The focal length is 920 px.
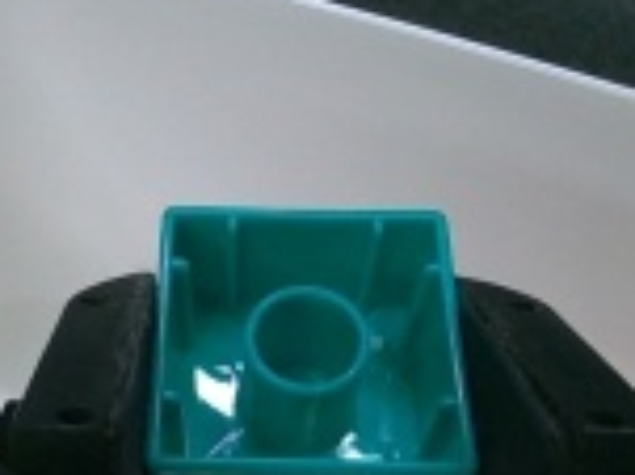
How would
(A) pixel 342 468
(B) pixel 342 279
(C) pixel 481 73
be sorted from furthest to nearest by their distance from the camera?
(C) pixel 481 73
(B) pixel 342 279
(A) pixel 342 468

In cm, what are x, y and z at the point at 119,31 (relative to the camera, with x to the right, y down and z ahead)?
(-4.5, -4.7, 21.0)

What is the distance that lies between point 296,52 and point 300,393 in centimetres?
11.6

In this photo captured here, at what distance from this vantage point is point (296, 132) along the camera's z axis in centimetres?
20.9

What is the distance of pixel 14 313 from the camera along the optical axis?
0.930 ft

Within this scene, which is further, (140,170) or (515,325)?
(140,170)

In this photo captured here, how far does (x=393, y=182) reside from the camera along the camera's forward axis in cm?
20.7

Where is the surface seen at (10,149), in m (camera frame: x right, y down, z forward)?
(-0.083, -0.024, 0.244)

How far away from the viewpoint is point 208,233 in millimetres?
103

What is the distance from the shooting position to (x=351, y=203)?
219mm

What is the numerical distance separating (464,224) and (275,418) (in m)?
0.120

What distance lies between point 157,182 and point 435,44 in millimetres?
95

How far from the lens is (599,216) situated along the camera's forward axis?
18.7 centimetres

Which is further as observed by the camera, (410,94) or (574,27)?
(574,27)

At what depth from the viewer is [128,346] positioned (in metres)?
0.085

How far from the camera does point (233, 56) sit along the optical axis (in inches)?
7.94

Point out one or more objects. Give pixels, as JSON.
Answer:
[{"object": "teal brick", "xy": [304, 372]}]
